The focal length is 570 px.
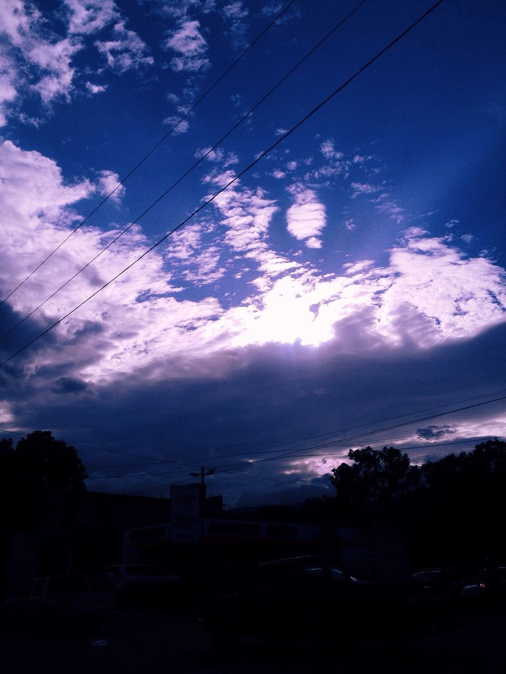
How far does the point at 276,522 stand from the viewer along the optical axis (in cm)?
4278

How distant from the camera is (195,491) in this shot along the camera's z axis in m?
34.2

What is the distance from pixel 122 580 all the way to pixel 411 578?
14.8m

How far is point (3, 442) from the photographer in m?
47.7

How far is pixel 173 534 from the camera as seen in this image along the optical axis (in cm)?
3212

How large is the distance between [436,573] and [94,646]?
17684 mm

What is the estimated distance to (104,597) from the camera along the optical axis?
653 inches

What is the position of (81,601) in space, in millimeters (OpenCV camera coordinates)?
(-4862, 7529, 16094)

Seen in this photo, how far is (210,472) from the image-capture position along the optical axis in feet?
141

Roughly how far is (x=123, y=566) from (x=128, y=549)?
937 cm

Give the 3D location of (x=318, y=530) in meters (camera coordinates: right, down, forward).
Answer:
(5.40, 15.93, 46.56)

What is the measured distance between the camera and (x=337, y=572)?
37.6ft

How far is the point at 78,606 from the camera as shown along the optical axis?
630 inches

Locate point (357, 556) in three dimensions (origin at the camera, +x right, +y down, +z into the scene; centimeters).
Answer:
(876, 1838, 4741)

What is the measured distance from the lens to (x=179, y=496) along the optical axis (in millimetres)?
33250
